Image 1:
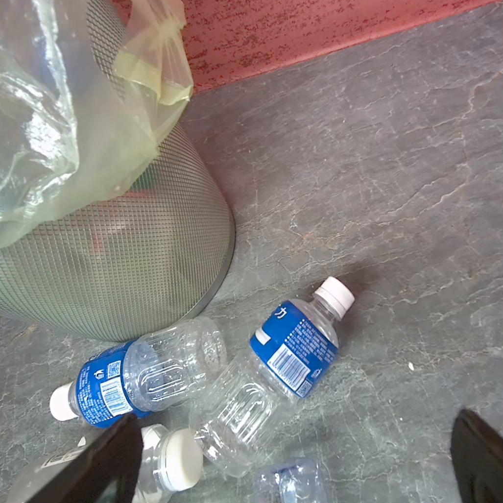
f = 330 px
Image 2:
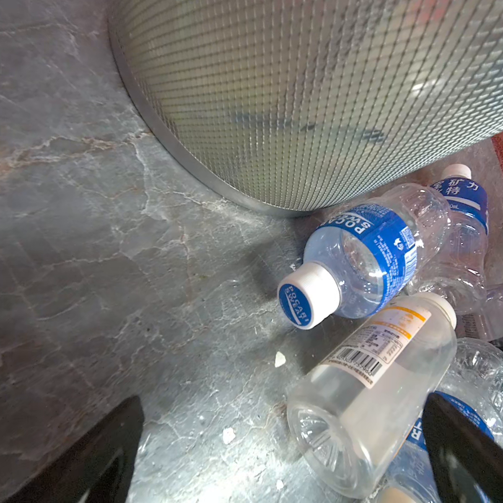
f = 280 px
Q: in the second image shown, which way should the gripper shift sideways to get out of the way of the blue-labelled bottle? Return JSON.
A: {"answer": "left"}
